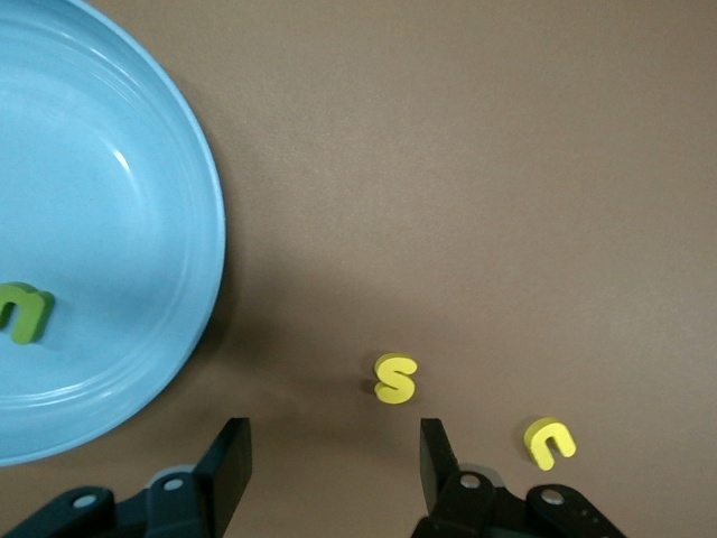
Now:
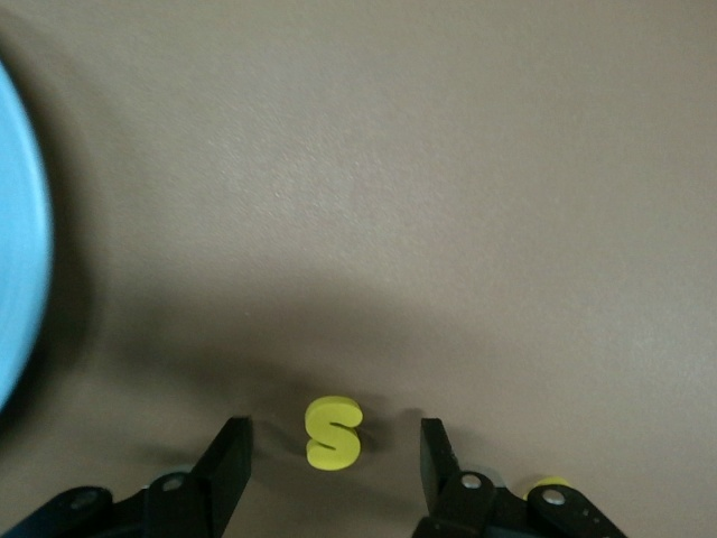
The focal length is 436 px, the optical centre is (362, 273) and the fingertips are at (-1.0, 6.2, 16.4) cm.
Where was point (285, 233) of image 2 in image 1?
[365, 237]
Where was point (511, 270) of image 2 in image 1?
[524, 267]
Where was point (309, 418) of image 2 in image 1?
[379, 368]
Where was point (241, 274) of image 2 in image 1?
[334, 265]
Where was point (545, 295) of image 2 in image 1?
[549, 285]
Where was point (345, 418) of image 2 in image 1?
[404, 368]
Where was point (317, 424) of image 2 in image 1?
[384, 372]
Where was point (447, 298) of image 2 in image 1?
[478, 285]
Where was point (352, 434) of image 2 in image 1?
[409, 379]
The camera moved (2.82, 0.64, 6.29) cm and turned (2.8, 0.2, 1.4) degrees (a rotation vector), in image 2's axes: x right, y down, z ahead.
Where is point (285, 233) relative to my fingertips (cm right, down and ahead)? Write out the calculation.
Match in image 1: (365, 237)
Lens distortion: small
Corrected for the turn = (365, 237) rotated by (-2.8, -0.2, -1.4) degrees = (363, 258)
Disparity in x = 363 - 285 = 78 px
Pixels from centre = 363 - 362 = 1 px
Depth = (focal length * move right - pixels from centre * move ahead) / disparity = (436 * 2.82 - 1 * 6.29) / 78 = (1229.52 - 6.29) / 78 = 1223.23 / 78 = 15.7 cm
Right of the camera = (x - centre x) * depth / focal length = (285 - 362) * 15.7 / 436 = -2.8 cm
Down from the camera = (y - centre y) * depth / focal length = (233 - 273) * 15.7 / 436 = -1.4 cm
From the fingertips = (right, down, depth) - fingertips = (-2.8, -1.4, 15.7) - (-1.0, 6.2, 16.4) = (-1.8, -7.6, -0.7) cm
Between the fingers? no
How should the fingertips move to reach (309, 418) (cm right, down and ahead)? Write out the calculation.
Match in image 1: (379, 368)
Lens distortion: small
Corrected for the turn = (379, 368) rotated by (-2.8, -0.2, -1.4) degrees = (380, 390)
Disparity in x = 380 - 309 = 71 px
Pixels from centre = 380 - 362 = 18 px
Depth = (focal length * move right - pixels from centre * move ahead) / disparity = (436 * 2.82 - 18 * 6.29) / 71 = (1229.52 - 113.22) / 71 = 1116.3 / 71 = 15.7 cm
Right of the camera = (x - centre x) * depth / focal length = (309 - 362) * 15.7 / 436 = -1.9 cm
Down from the camera = (y - centre y) * depth / focal length = (418 - 273) * 15.7 / 436 = 5.2 cm
From the fingertips = (right, down, depth) - fingertips = (-1.9, 5.2, 15.7) - (-1.0, 6.2, 16.4) = (-0.9, -1.0, -0.7) cm
Between the fingers? maybe
